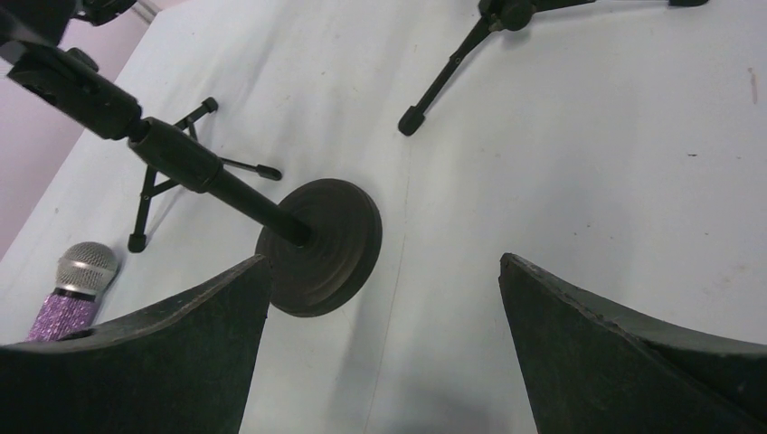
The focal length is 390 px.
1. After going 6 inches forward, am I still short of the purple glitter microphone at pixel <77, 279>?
no
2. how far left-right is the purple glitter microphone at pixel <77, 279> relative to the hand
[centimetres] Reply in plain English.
Relative to the jaws, the side-to-side position of the purple glitter microphone at pixel <77, 279> is 30.8 centimetres left.
